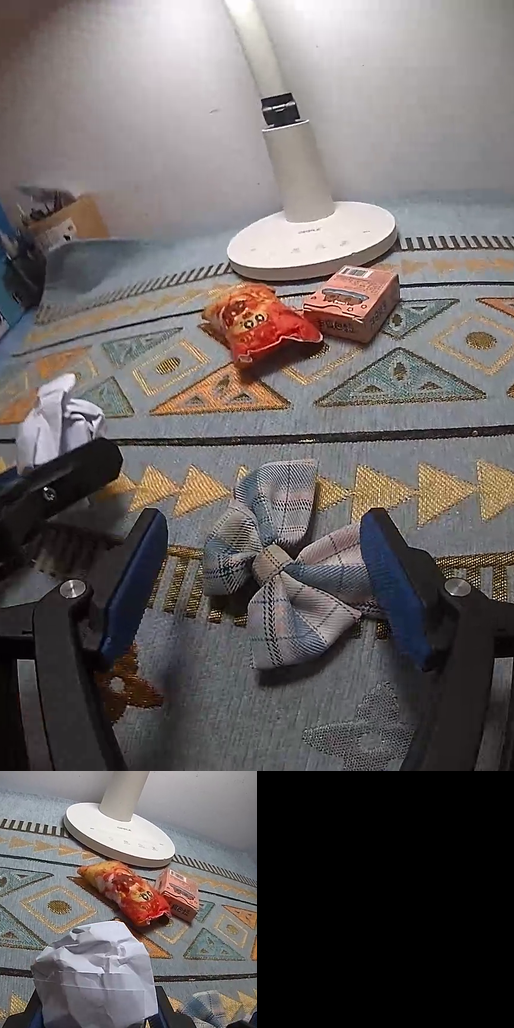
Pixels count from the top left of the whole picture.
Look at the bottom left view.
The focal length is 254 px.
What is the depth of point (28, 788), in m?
0.349
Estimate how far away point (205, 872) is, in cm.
35.2
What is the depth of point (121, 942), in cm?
10.0
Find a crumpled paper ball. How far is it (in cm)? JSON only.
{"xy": [95, 989], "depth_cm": 8.8}
